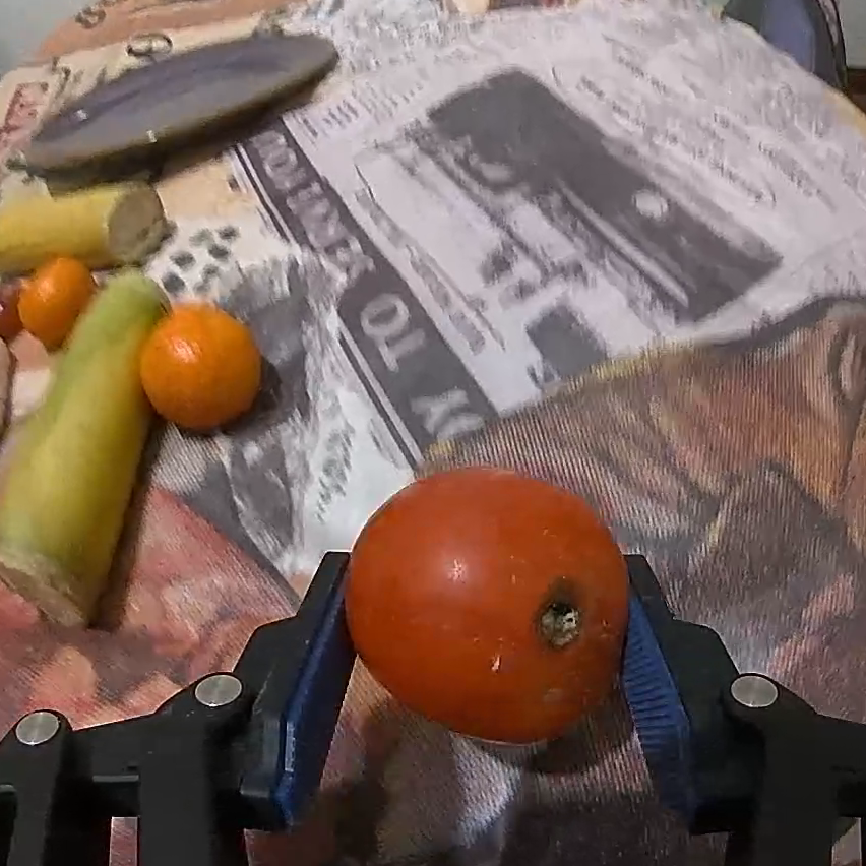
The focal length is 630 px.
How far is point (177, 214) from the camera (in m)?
0.243
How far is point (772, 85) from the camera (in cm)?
26.2
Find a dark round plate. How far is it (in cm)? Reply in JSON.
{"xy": [286, 60], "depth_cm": 31.5}
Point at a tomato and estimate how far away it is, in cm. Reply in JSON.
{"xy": [484, 582], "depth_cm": 9.0}
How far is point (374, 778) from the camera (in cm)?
12.0
